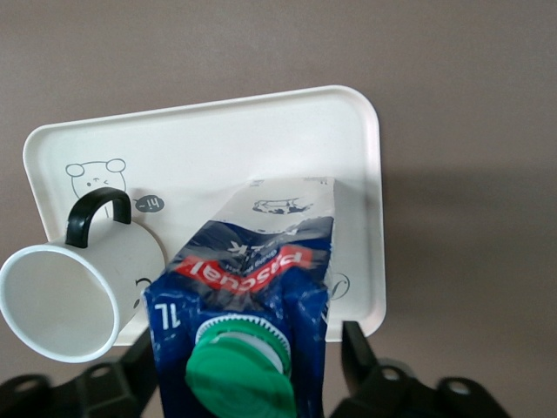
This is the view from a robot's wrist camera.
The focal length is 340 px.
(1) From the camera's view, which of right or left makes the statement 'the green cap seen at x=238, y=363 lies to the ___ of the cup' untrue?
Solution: left
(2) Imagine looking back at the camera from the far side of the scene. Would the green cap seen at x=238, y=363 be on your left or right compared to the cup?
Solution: left
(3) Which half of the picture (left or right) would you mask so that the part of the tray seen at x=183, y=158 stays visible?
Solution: right
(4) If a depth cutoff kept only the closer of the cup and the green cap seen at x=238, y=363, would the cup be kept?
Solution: no
